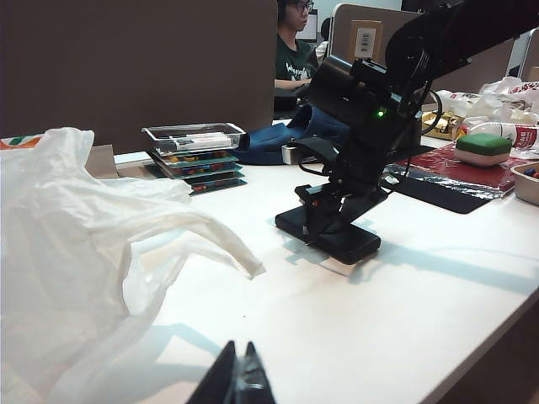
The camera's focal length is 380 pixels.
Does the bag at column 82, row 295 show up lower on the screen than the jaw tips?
No.

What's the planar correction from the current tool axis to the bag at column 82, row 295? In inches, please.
Left 4.4 inches and down 3.3 inches.

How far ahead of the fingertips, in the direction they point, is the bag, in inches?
Approximately 4.5 inches.

